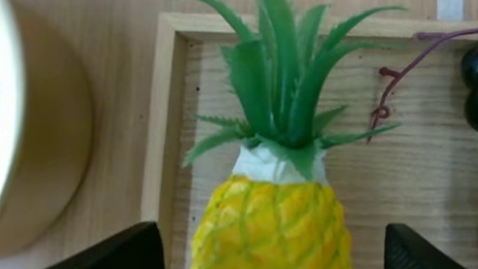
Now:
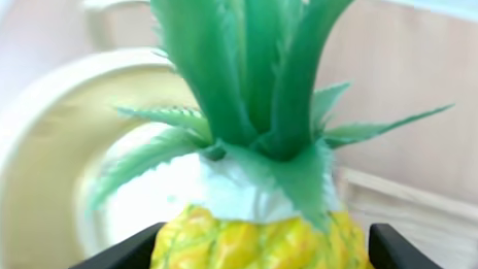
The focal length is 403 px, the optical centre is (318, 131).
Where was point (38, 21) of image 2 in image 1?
out of view
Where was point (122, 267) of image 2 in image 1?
on the gripper
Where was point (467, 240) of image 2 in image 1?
hidden
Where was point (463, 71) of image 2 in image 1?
out of view
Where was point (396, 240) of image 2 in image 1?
on the gripper
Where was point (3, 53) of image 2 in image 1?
out of view
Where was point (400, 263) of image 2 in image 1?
on the gripper
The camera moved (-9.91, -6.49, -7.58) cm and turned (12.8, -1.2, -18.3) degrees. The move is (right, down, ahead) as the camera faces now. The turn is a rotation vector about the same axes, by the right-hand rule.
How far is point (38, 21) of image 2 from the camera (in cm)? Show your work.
Same point in image 1: out of view, so can't triangulate
Estimated depth ≈ 34.4 cm
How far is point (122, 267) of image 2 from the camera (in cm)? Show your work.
Same point in image 1: it moves with the camera, so can't triangulate
Estimated depth ≈ 9.1 cm
